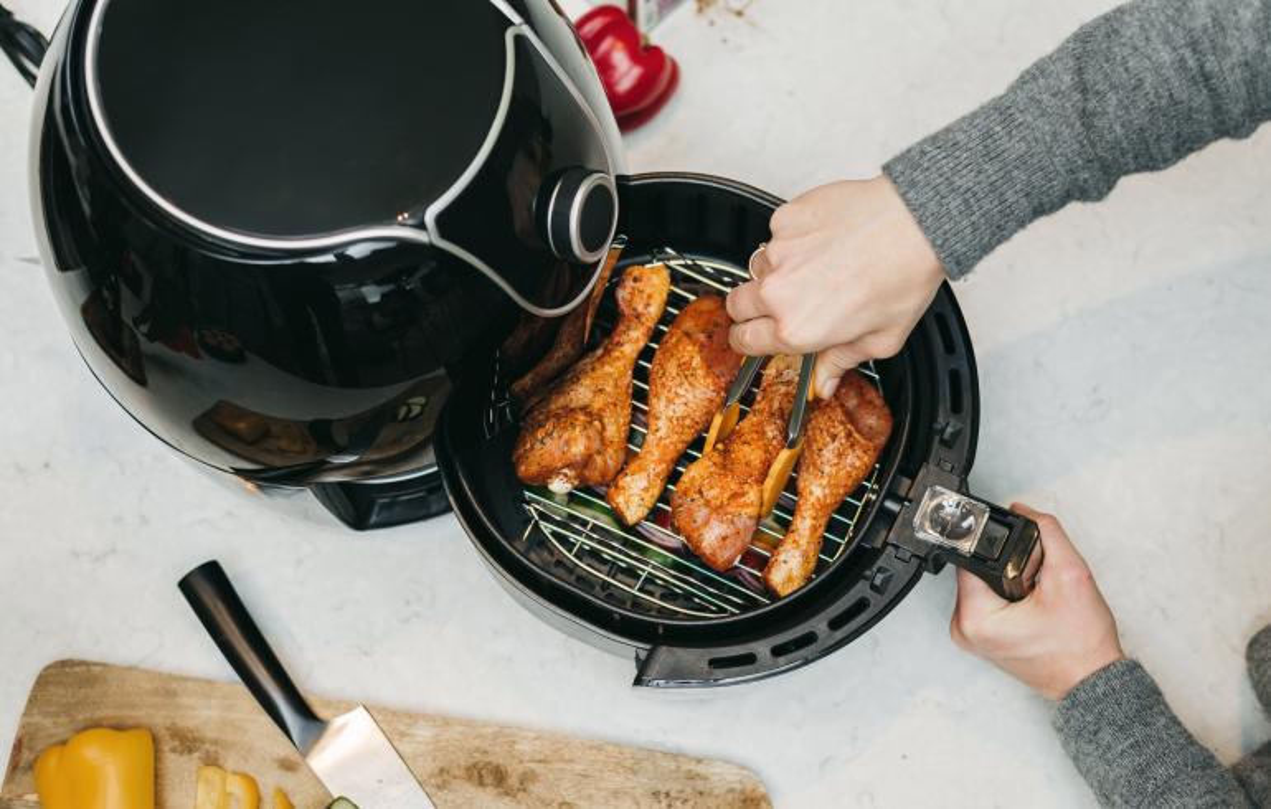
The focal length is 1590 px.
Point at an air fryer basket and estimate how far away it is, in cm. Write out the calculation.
Pixel: (670, 581)
Edges: (502, 581), (968, 359)
Apparent size = √((968 - 502)² + (581 - 359)²) = 516 px
Real size ≈ 23.4 cm
Distance from the camera = focal length × real size / apparent size = 1590 × 23.4 / 516 = 72.1 cm
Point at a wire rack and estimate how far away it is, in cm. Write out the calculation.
Pixel: (652, 542)
Edges: (652, 615), (699, 258)
Apparent size = √((699 - 652)² + (615 - 258)²) = 360 px
Real size ≈ 17.2 cm
Distance from the camera = focal length × real size / apparent size = 1590 × 17.2 / 360 = 76.0 cm
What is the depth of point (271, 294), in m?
0.583
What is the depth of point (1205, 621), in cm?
80.9
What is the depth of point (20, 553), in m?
0.832
